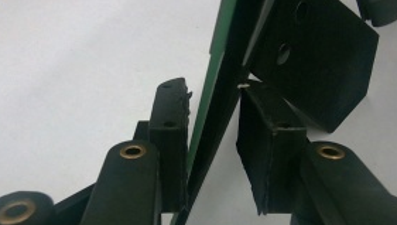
closer to viewer the surface at [297, 49] vs the surface at [260, 143]: surface at [260, 143]
camera range to the green-edged panel located at [226, 83] (centimeters): 8
closer to viewer the surface at [89, 23] vs the surface at [14, 154]: surface at [14, 154]
viewer distance to the surface at [0, 186] (centimeters): 19
the surface at [111, 26] camera depth (centimeters): 30
